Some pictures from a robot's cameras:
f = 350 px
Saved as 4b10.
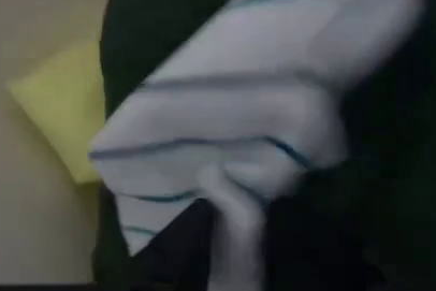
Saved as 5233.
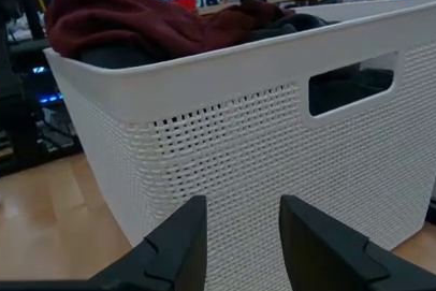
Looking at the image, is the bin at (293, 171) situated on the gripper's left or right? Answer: right
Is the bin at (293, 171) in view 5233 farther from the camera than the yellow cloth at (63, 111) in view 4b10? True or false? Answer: true
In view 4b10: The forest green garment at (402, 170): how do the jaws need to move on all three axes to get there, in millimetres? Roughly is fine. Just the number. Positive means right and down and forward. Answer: (+49, -13, +2)
